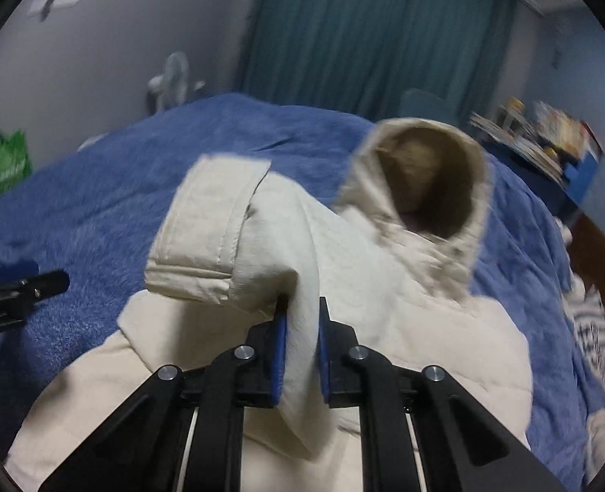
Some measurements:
1. I need to know if the surface at (296,455) is closer than 0.06 m to the camera.
no
2. How far does the surface at (296,260) lie from the point of view of this shot, in metres?
The distance between the camera and the surface at (296,260) comes out to 0.098 m.
3. How far does the surface at (232,237) sit from the surface at (380,64), in metres?
The segment joining the surface at (380,64) and the surface at (232,237) has a length of 2.183 m.
4. quick q: the surface at (450,61) under 3 m from the cam?
yes
5. Estimate depth: the surface at (232,237). (in metres)
The camera sees the surface at (232,237) at a depth of 0.097 m.
6. Report the point-to-point distance between the surface at (242,38) and the surface at (450,61). (in metres)
Straight-line distance, the surface at (242,38) to the surface at (450,61): 1.809 m.
7. Report the point-to-point distance between the surface at (296,260) and the surface at (296,455). (in metres)
Measured in 3D, the distance from the surface at (296,260) to the surface at (296,455) is 0.168 m.
